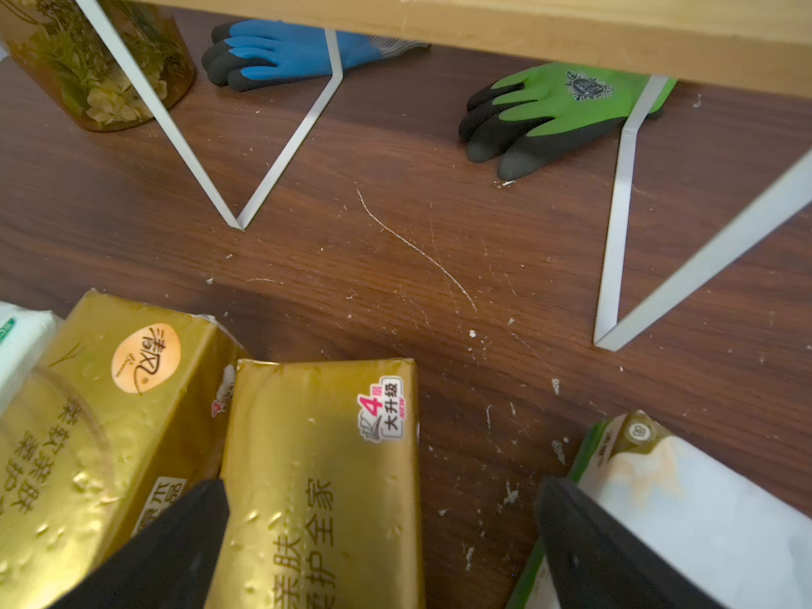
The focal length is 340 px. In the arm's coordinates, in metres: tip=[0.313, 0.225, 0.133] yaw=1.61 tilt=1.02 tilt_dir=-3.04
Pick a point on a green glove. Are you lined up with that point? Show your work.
Green glove: at (562, 106)
Going straight down, the gripper lands at: (382, 508)
Offset right in the picture: about 0.155 m
Offset up in the picture: about 0.284 m
Picture right, in the arm's axes = (cos(yaw), sin(yaw)) = (cos(1.61), sin(1.61)) = (-0.039, 0.999)
Picture up, in the arm's axes = (-sin(yaw), cos(yaw)) = (-0.999, -0.039)
Move = offset right * picture right + offset up * picture up = 0.155 * (-0.039, 0.999) + 0.284 * (-0.999, -0.039) = (-0.290, 0.144) m
Target = tip + move = (0.313, 0.225) + (-0.290, 0.144) = (0.023, 0.369) m
Distance to move = sqrt((-0.290)^2 + 0.144^2) = 0.324 m
Lined up (within 0.02 m)? 0.324 >= 0.02, so no
